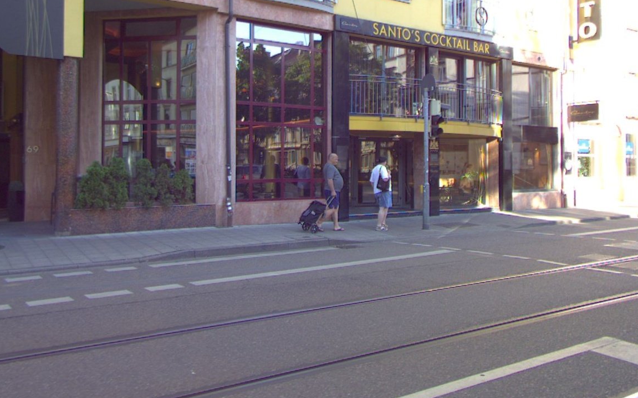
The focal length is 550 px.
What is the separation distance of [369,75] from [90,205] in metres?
8.55

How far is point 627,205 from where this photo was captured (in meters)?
19.8

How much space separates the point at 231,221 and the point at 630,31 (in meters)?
20.7

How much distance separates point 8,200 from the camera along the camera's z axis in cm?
1328

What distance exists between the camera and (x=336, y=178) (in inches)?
511

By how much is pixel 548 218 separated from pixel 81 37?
1334 centimetres

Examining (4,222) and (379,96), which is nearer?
(4,222)

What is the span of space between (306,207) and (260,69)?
22.7 ft

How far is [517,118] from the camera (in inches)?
786

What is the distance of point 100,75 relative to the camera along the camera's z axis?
13050mm

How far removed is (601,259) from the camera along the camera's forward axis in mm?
9091

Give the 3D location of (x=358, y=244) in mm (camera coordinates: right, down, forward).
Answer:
(727, 830, 10565)

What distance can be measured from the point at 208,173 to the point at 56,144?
11.1 ft

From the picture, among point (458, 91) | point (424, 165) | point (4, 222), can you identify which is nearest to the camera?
point (4, 222)

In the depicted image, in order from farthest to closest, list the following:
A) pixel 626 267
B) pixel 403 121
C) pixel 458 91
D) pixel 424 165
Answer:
1. pixel 458 91
2. pixel 403 121
3. pixel 424 165
4. pixel 626 267

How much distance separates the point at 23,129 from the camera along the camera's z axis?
43.8 ft

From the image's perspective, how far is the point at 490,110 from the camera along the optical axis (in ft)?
60.7

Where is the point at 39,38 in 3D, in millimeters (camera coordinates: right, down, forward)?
(-5500, -3025, 10139)

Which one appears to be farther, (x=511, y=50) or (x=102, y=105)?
(x=511, y=50)

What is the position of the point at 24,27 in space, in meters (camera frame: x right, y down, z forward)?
(-5.71, -3.19, 9.95)

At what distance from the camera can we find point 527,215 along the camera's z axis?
15927 millimetres

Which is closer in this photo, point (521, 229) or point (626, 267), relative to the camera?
point (626, 267)

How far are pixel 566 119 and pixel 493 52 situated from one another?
4.86m
